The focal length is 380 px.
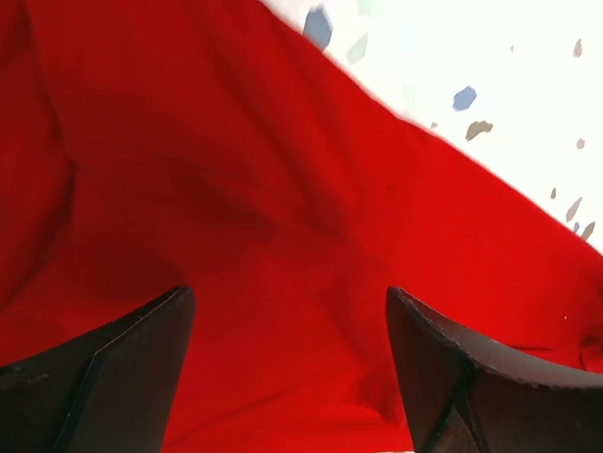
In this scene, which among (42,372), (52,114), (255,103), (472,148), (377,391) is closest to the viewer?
(42,372)

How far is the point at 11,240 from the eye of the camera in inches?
5.04

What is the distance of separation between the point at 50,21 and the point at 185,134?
48 millimetres

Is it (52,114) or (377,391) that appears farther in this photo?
(377,391)

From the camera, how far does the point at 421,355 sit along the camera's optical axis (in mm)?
103

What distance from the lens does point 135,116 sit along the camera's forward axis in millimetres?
128

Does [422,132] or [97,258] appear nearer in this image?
[97,258]

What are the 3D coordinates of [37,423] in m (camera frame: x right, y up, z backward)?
(-0.044, -0.033, -0.062)

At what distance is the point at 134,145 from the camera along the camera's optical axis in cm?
13.2

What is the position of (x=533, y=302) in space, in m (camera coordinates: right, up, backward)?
(0.188, -0.062, -0.296)

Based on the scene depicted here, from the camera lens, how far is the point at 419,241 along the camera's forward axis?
0.209 metres

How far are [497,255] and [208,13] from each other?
0.227m

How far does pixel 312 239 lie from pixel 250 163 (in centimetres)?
5.0

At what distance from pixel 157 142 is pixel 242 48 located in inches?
1.76

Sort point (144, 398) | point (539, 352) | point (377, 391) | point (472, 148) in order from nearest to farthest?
1. point (144, 398)
2. point (472, 148)
3. point (377, 391)
4. point (539, 352)

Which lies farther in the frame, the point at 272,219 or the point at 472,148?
the point at 472,148

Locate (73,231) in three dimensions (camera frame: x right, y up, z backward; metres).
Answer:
(-0.083, -0.002, -0.137)

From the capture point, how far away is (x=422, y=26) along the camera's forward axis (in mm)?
162

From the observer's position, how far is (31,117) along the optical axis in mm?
121

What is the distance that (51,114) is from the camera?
0.400ft

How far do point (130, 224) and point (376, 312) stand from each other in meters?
0.139

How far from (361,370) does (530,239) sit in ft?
0.498

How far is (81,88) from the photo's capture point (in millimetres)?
118
